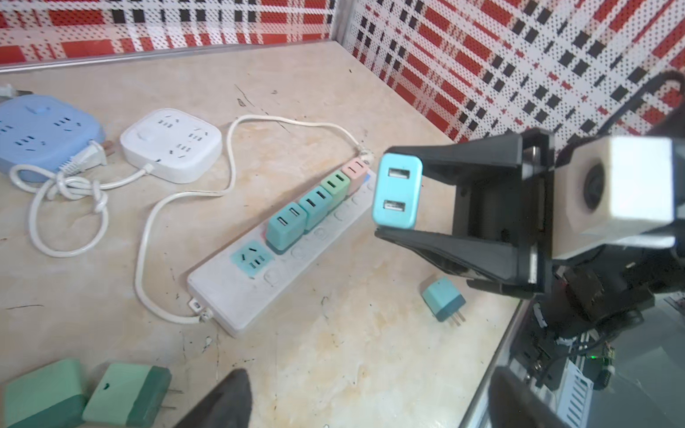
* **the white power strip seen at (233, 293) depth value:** 32.0 cm
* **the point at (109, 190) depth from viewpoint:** 38.9 cm
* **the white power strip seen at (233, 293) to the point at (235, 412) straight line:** 24.8 cm
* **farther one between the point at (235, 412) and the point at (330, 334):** The point at (330, 334)
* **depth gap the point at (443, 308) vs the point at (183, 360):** 8.6 cm
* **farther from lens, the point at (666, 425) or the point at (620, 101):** The point at (620, 101)
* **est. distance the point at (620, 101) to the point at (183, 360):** 76.2 cm
